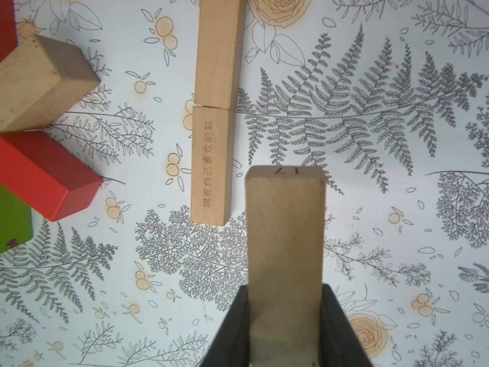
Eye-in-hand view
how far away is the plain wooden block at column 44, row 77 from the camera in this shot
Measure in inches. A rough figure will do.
The depth is 6 inches.
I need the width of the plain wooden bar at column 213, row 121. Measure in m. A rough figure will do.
It measures about 0.03 metres.
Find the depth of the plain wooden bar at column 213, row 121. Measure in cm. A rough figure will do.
16 centimetres, roughly.
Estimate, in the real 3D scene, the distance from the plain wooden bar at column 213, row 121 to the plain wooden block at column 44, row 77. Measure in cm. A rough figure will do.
Straight line: 11 centimetres.
